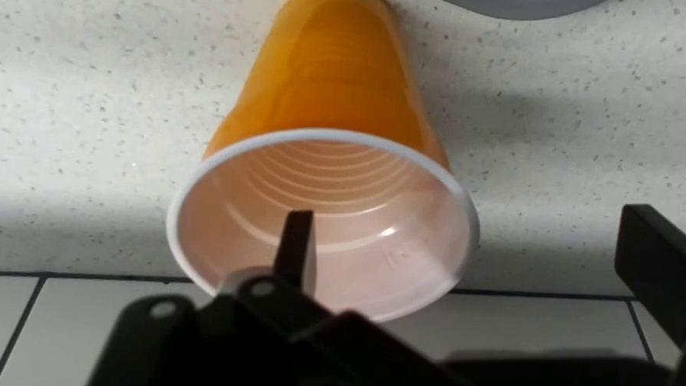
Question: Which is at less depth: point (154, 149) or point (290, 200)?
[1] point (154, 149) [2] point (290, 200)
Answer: 2

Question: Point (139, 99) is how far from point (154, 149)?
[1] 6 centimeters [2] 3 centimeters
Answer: 2

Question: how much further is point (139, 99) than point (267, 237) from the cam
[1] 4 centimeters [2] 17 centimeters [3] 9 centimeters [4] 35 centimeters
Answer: 3

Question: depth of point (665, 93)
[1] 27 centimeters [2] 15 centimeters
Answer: 1

